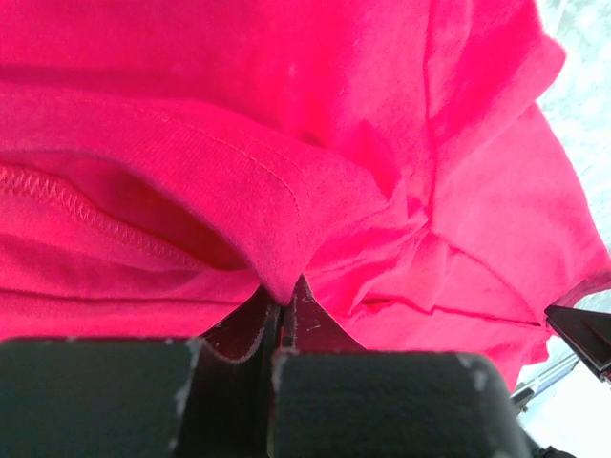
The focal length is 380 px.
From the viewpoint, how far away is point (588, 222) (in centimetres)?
33.5

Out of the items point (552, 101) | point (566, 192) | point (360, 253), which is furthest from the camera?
point (566, 192)

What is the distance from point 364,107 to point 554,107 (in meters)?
0.159

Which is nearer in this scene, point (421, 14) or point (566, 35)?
point (421, 14)

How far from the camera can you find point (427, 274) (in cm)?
23.0

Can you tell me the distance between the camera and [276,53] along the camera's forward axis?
4.79 inches

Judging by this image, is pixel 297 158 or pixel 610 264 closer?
pixel 297 158

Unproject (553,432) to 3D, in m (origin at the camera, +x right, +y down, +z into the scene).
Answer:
(0.546, 0.441, 0.809)

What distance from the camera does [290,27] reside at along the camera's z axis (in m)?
0.119

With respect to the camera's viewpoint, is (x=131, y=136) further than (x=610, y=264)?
No

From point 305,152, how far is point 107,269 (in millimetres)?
81

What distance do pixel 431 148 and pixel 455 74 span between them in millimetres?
32

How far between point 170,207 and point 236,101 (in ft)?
0.138

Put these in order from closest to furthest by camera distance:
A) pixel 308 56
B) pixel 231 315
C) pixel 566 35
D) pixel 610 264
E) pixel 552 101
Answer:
pixel 231 315
pixel 308 56
pixel 566 35
pixel 552 101
pixel 610 264

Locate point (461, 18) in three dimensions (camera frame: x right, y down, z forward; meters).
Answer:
(0.063, -0.085, 0.148)

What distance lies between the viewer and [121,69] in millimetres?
104

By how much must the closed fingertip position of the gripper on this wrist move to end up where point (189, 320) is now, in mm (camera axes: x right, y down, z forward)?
(-42, 19, 6)

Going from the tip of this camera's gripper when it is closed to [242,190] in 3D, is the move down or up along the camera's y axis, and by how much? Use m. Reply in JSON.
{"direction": "up", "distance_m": 0.031}

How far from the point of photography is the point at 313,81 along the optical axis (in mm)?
132

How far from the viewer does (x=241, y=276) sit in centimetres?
15.4

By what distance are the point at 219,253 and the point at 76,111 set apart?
6.6 cm

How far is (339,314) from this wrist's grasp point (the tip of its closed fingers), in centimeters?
6.4

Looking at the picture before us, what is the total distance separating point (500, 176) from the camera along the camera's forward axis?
8.50 inches

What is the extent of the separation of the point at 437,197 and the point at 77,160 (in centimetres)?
15.6

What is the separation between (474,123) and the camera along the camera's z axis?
0.165 metres

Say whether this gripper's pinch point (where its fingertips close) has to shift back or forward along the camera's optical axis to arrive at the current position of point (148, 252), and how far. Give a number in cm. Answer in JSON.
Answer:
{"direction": "back", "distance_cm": 2.0}

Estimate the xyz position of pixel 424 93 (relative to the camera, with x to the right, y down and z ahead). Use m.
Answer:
(0.052, -0.060, 0.161)
